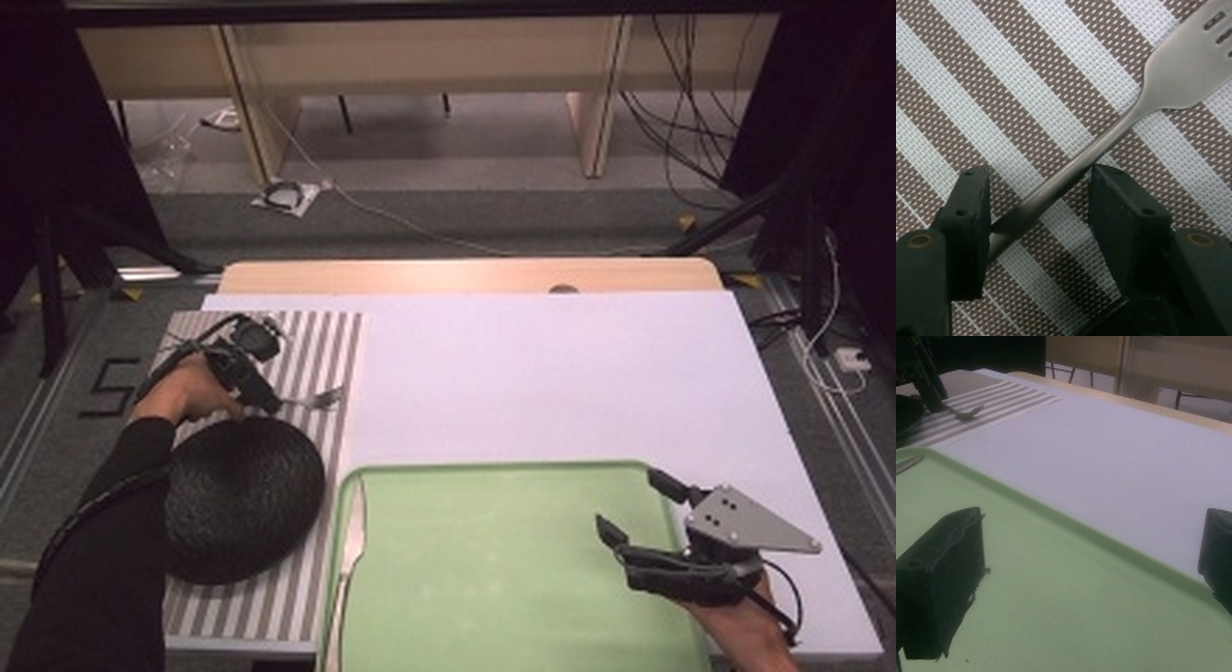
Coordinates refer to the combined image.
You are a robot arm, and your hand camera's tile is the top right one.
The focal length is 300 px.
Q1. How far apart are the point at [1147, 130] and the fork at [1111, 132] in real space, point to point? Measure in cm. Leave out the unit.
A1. 1.4

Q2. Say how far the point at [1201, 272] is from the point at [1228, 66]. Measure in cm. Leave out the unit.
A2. 7.9

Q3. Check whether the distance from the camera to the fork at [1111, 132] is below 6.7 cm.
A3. No.

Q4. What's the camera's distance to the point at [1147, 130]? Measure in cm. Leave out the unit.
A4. 11.5

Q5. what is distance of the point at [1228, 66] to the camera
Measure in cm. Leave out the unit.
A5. 11.0

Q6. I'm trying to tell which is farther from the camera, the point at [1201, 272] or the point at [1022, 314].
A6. point at [1022, 314]

